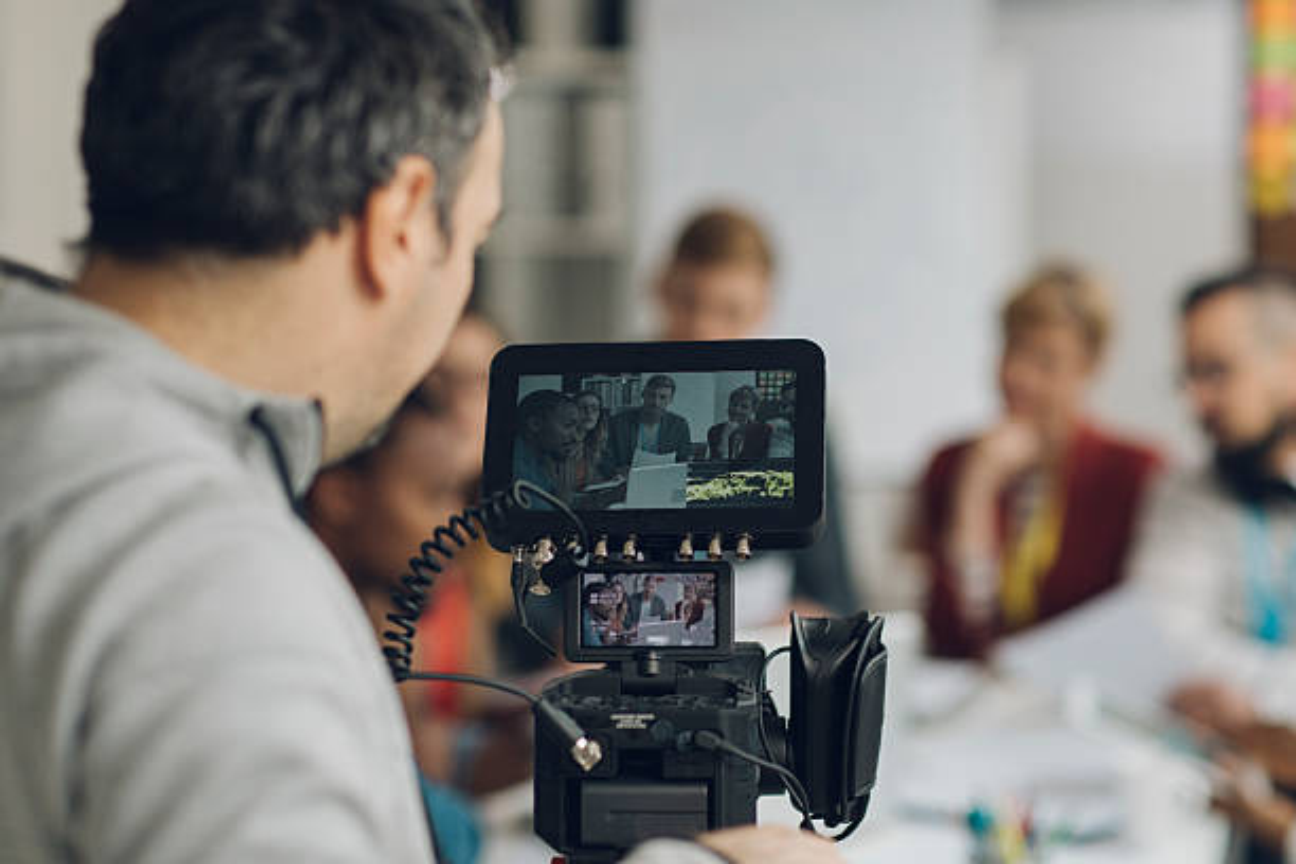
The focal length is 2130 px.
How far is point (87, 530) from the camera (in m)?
1.404
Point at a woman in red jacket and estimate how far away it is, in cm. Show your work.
Location: (1030, 481)
Edges: (979, 655), (1085, 274)
Size in pixels = √((1085 - 979)² + (655 - 274)²) = 395 px
Real size ≈ 63.3 cm
Depth = focal length · real size / size in pixels = 2130 · 63.3 / 395 = 341.3 cm
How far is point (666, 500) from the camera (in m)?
1.585
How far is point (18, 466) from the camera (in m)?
1.418
